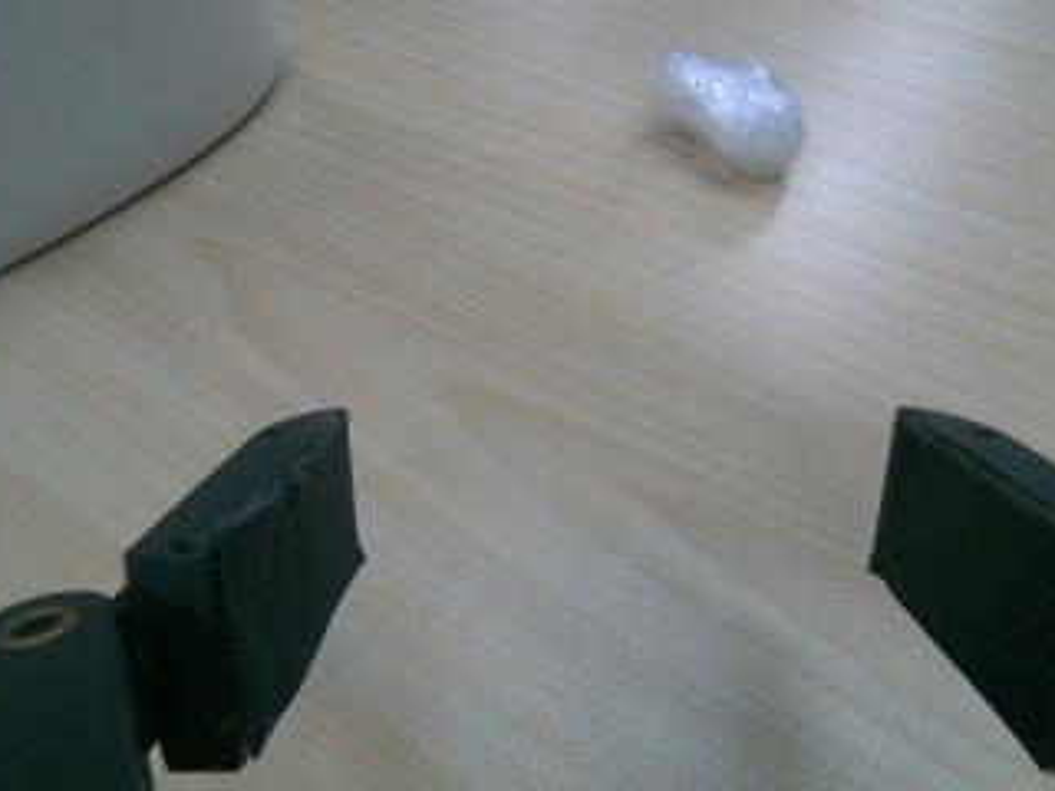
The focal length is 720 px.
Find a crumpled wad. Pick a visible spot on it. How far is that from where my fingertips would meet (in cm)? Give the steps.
Where the fingertips would meet: at (606, 437), depth ~ 11.2 cm
Crumpled wad: at (726, 107), depth ~ 19.6 cm
Ahead = object depth - fingertip depth = 19.6 - 11.2 = 8.4 cm
Right of the fingertips ~ 4.0 cm
Down from the fingertips ~ -8.6 cm
Distance = sqrt(ahead**2 + right**2 + down**2) = sqrt(8.4**2 + 4.0**2 + (-8.6)**2) = 12.7 cm
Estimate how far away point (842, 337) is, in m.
0.172
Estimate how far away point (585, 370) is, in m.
0.166
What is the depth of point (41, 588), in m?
0.136
